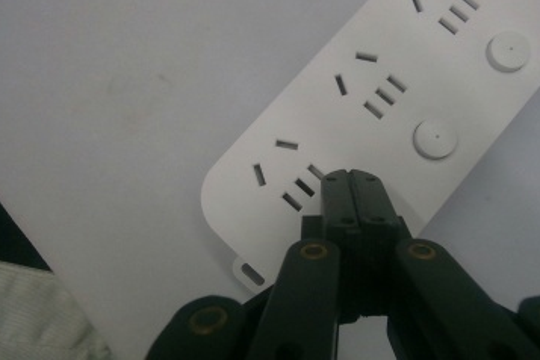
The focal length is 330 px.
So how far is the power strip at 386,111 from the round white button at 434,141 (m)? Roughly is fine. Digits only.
0.02

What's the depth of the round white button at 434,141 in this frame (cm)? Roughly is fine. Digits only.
11

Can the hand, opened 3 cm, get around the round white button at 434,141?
Yes

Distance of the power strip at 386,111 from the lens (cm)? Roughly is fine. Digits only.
11

